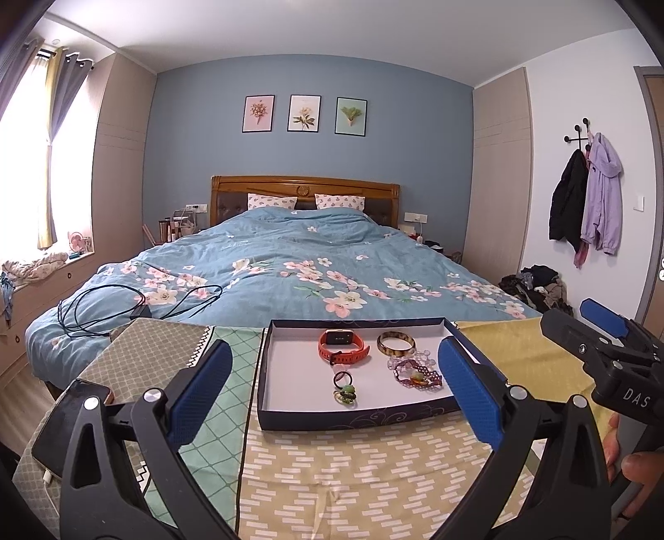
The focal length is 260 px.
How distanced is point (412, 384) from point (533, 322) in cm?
39.8

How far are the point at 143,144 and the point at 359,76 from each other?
2.40 metres

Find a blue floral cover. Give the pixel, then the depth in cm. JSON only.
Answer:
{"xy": [270, 266], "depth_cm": 84.6}

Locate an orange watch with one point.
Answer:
(343, 345)

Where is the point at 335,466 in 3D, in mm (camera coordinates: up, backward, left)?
(-178, -179, -1)

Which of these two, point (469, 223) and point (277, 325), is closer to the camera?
point (277, 325)

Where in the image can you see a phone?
(70, 423)

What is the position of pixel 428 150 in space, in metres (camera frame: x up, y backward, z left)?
(1.191, -2.298, -0.952)

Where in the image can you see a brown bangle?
[396, 344]

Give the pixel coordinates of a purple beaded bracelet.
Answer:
(416, 375)

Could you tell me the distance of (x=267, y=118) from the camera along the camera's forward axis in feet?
6.88

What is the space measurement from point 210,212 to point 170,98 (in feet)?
4.80

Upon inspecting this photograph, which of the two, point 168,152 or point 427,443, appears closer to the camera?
point 427,443

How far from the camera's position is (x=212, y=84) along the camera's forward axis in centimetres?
191.2

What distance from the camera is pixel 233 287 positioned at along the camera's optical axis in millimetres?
689

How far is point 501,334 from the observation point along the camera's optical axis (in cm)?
41.0

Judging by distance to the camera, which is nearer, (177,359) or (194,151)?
(177,359)

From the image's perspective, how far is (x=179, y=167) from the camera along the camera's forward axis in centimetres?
213.1

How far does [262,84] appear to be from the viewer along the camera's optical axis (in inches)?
77.97

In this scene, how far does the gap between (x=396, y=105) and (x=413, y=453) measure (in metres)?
2.71

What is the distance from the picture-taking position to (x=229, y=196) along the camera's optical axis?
217.8cm

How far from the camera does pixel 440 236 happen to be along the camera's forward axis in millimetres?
2564
